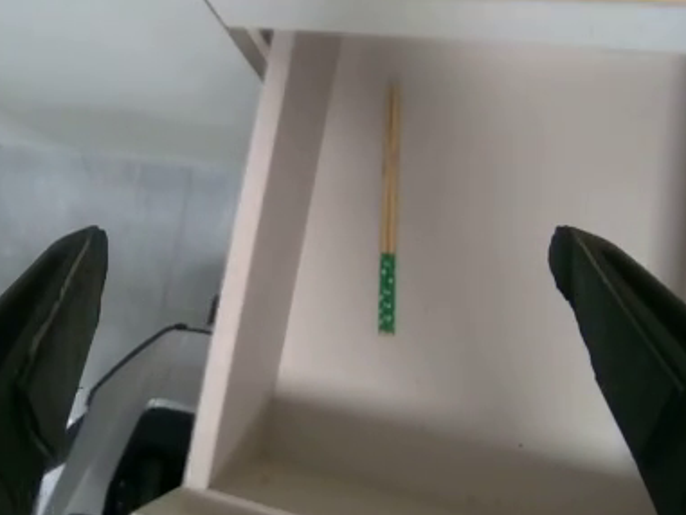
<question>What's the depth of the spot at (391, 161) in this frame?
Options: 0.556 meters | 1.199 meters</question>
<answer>0.556 meters</answer>
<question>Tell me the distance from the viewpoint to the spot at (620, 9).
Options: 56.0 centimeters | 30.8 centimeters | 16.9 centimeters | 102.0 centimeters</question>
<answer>30.8 centimeters</answer>
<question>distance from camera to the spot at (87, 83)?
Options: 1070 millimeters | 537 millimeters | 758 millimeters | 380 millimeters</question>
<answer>537 millimeters</answer>
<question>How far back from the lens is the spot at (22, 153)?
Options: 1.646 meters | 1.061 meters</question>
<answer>1.061 meters</answer>
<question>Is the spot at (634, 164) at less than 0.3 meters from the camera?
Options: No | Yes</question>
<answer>No</answer>
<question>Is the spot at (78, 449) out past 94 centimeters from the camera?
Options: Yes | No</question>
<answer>No</answer>
